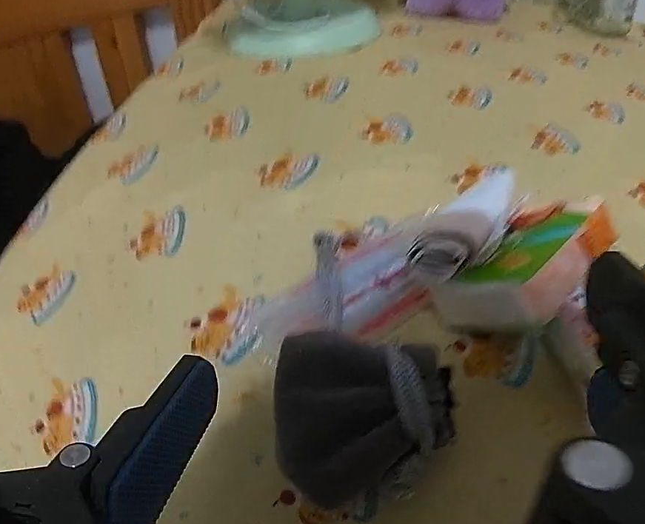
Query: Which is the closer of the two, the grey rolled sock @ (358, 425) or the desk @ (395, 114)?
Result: Going with the grey rolled sock.
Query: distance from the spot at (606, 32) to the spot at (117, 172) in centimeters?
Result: My estimate is 56.4 cm.
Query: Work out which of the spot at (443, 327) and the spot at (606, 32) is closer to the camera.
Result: The spot at (443, 327) is nearer.
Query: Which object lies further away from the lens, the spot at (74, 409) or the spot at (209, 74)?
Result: I think the spot at (209, 74).
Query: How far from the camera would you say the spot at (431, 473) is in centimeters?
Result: The camera is 14.6 cm from the spot at (431, 473).
